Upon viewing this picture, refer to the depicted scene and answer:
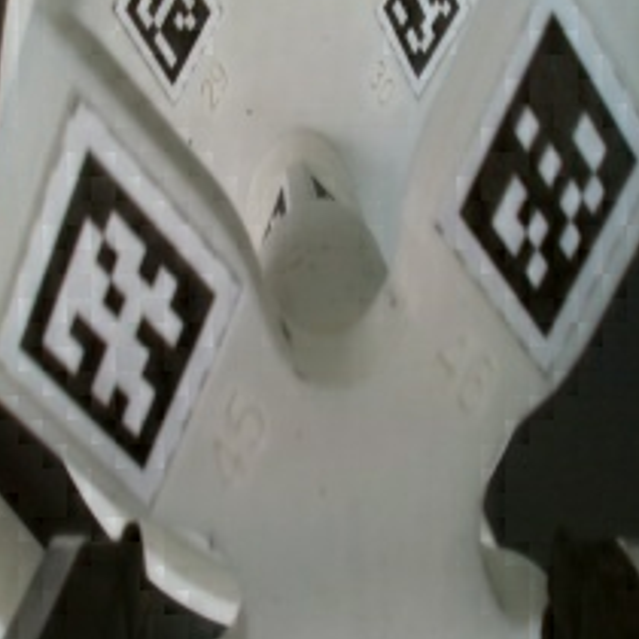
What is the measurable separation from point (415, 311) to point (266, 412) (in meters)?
0.025

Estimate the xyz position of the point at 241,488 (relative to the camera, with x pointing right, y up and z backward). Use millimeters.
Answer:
(-12, -15, -77)

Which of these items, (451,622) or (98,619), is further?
(451,622)

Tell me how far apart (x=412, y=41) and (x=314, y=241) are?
8.5cm

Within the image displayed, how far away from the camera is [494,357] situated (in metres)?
0.078

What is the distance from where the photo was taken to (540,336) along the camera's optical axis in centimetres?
7.8

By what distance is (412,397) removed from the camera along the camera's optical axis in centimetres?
7.7

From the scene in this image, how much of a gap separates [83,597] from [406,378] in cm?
5.1

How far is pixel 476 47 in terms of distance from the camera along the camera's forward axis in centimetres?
7.1

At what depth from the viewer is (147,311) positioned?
0.228ft

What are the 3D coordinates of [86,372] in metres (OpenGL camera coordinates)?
(-0.034, -0.004, -0.070)

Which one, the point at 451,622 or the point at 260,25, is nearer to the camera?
the point at 451,622

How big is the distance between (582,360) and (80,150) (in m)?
0.220

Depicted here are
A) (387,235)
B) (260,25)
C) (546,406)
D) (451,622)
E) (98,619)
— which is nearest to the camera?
(98,619)

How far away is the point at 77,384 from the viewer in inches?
2.76

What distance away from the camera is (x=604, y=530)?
0.246 m

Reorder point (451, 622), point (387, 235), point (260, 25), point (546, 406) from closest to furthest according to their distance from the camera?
point (451, 622) → point (260, 25) → point (387, 235) → point (546, 406)

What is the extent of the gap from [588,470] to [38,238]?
0.245 m

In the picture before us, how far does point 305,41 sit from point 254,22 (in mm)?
19

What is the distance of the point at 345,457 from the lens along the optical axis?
0.078m

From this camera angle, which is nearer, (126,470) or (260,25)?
(126,470)

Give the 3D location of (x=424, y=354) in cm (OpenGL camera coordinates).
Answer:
(1.7, -0.3, -7.6)

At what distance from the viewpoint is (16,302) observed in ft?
0.220
